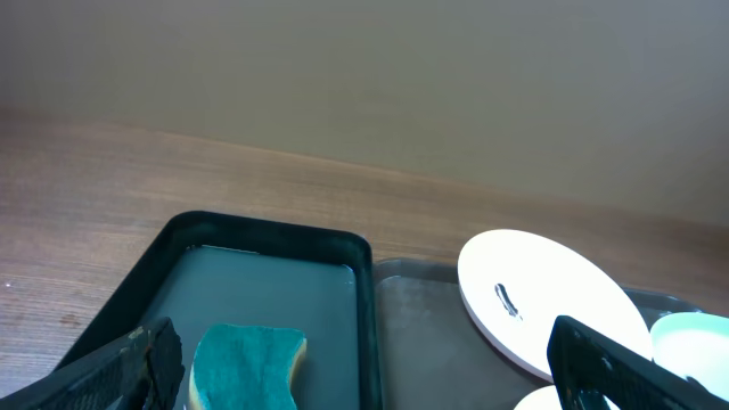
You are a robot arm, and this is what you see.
Is the right half of the image free of the part of the smeared plate at (530, 283)? Answer: no
Which way should the sponge be pushed to move it toward the middle of the photo, right or left? Answer: right
